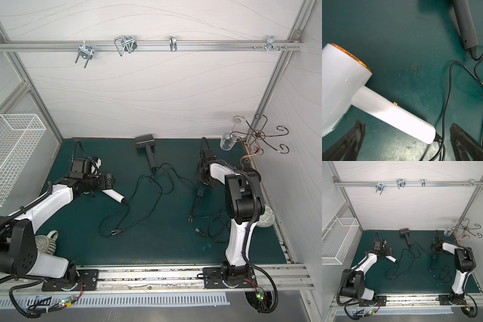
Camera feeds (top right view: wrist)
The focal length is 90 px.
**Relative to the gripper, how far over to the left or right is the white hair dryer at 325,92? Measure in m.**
Left 0.10 metres

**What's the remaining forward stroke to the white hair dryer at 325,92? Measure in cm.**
3 centimetres

